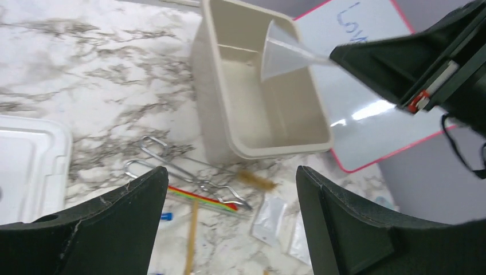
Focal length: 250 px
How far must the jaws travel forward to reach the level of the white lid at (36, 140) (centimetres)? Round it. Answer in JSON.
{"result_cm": 14}
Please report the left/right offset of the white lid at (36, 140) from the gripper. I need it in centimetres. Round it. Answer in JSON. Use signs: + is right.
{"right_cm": -28}
